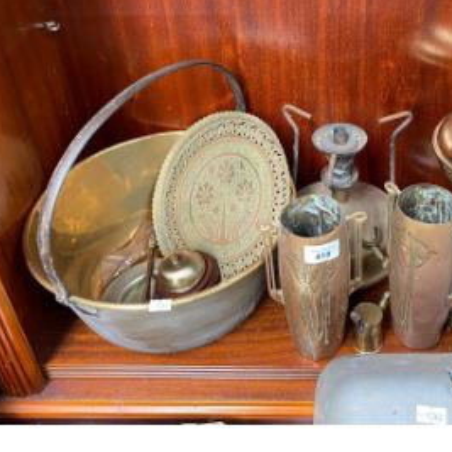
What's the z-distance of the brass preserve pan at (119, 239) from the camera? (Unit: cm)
around 105.6 centimetres

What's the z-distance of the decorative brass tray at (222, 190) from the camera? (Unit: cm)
around 102.7 centimetres

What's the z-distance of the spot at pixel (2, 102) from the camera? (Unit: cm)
around 89.8 centimetres

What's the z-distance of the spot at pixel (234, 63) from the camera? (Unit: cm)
around 105.8 centimetres

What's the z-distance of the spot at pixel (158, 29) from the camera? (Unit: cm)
around 103.5 centimetres

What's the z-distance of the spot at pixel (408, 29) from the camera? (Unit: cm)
around 102.1 centimetres

